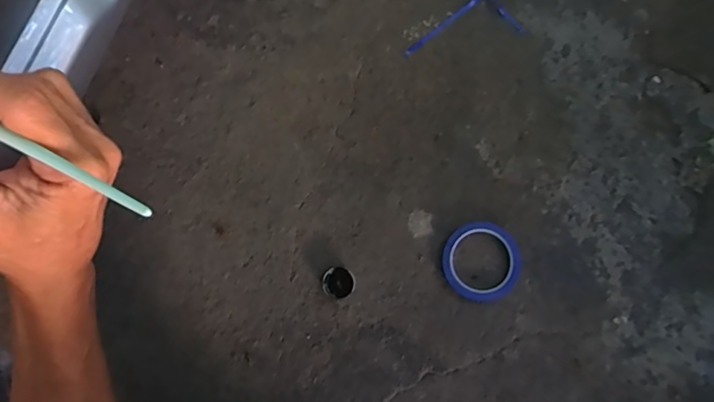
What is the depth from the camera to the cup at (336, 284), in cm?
63.4
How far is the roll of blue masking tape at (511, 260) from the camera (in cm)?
64.2
